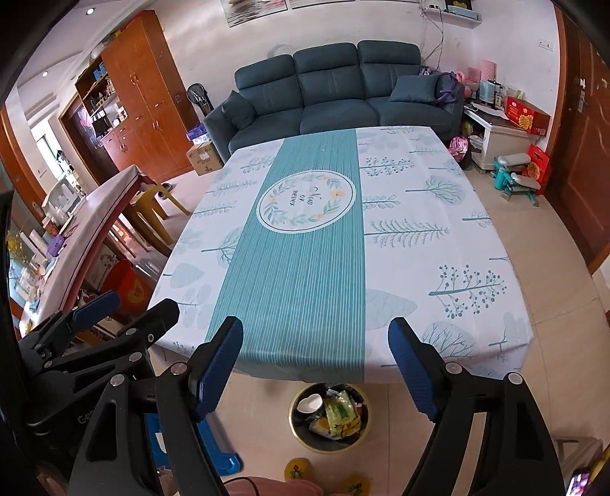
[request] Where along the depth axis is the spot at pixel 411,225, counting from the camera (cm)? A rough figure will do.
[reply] 40
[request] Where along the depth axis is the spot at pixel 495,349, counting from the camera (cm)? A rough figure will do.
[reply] 24
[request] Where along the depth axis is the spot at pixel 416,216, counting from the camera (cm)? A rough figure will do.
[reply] 41
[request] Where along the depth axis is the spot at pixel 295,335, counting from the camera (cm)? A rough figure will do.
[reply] 32
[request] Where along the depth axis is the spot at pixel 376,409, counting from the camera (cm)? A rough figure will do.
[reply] 76
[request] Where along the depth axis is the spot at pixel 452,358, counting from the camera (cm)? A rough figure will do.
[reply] 25
